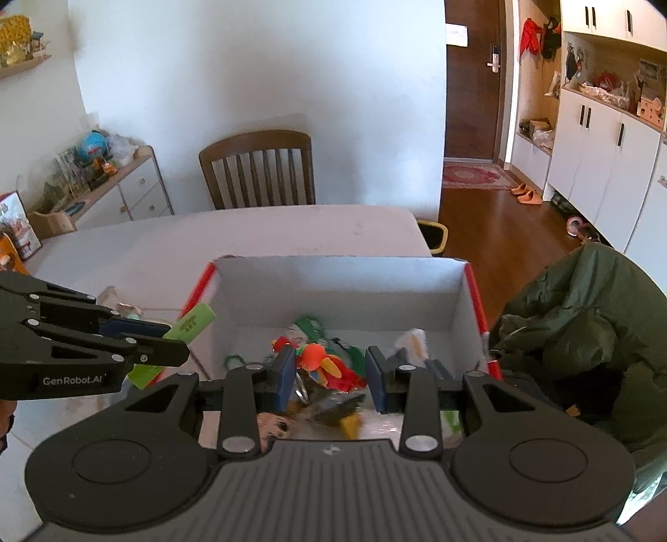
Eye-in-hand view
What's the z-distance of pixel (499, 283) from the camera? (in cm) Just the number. 147.1
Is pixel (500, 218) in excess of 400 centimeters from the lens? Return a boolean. false
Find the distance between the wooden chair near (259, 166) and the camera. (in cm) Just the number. 118.0
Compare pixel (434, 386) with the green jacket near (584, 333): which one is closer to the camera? pixel (434, 386)
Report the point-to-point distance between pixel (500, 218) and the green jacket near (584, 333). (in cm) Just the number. 173.7
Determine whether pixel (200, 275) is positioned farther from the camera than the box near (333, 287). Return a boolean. true
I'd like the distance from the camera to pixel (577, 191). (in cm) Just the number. 158.4
